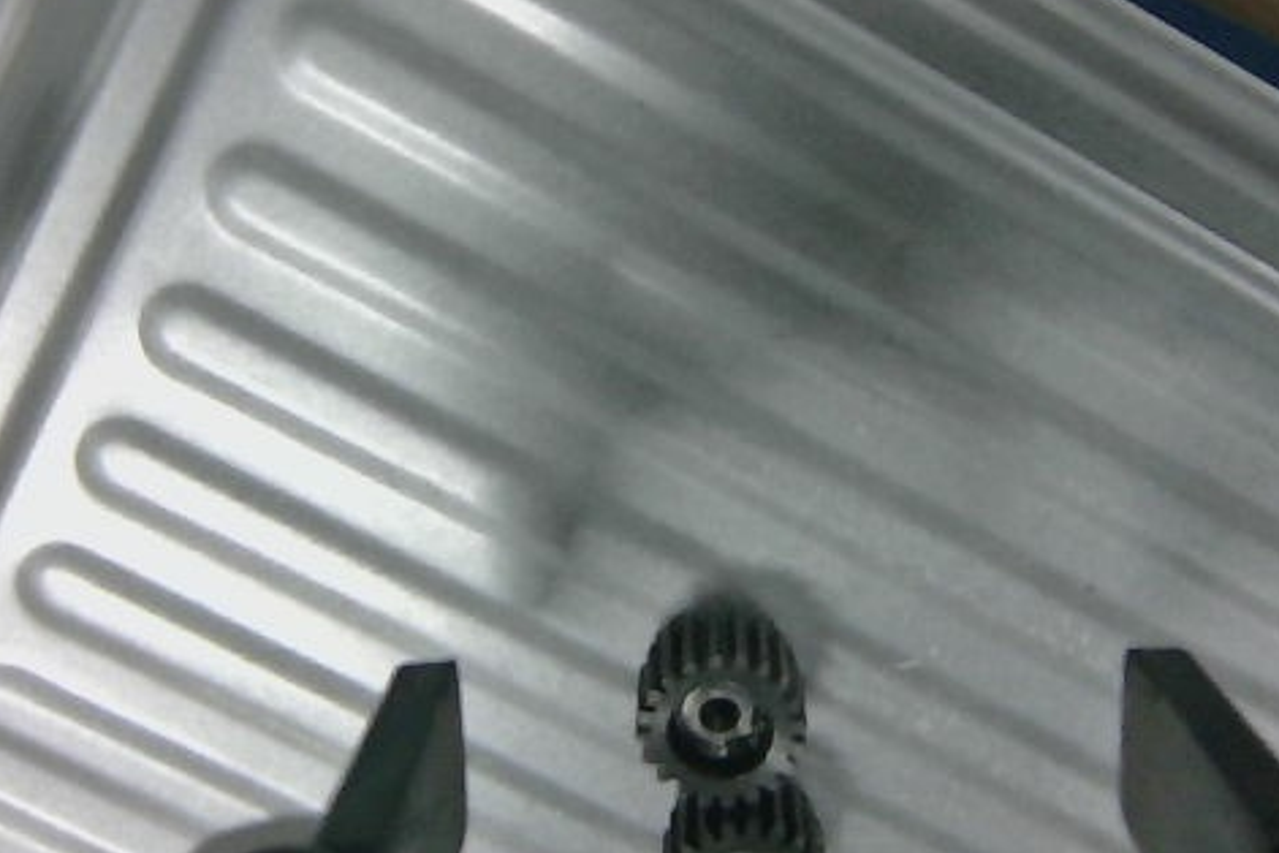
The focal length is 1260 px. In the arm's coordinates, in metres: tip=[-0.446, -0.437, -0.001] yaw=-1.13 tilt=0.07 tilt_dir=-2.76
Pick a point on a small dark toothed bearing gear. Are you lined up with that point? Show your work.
Small dark toothed bearing gear: pixel (718, 704)
Where the gripper would land: (785, 702)
Offset right in the image ~ -0.009 m
Offset up in the image ~ 0.000 m
Image right, in the arm's axes = (cos(yaw), sin(yaw)) = (cos(-1.13), sin(-1.13)) = (0.427, -0.904)
Image up, in the arm's axes = (-sin(yaw), cos(yaw)) = (0.904, 0.427)
Move = offset right * image right + offset up * image up = -0.009 * (0.427, -0.904) + 0.000 * (0.904, 0.427) = (-0.004, 0.008) m
Goal = tip + move = (-0.446, -0.437) + (-0.004, 0.008) = (-0.450, -0.429) m
Length of the move = sqrt((-0.004)**2 + 0.008**2) = 0.009 m
Lined up (within 0.02 m)? 0.009 < 0.02, so yes
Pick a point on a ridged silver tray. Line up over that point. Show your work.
Ridged silver tray: pixel (362, 139)
Where the gripper would land: (785, 702)
Offset right in the image ~ -0.051 m
Offset up in the image ~ 0.072 m
Image right, in the arm's axes = (cos(yaw), sin(yaw)) = (cos(-1.13), sin(-1.13)) = (0.427, -0.904)
Image up, in the arm's axes = (-sin(yaw), cos(yaw)) = (0.904, 0.427)
Move = offset right * image right + offset up * image up = -0.051 * (0.427, -0.904) + 0.072 * (0.904, 0.427) = (0.043, 0.077) m
Goal = tip + move = (-0.446, -0.437) + (0.043, 0.077) = (-0.403, -0.360) m
Length of the move = sqrt(0.043**2 + 0.077**2) = 0.088 m
Lined up before moving (within 0.02 m)? 0.088 >= 0.02, so no
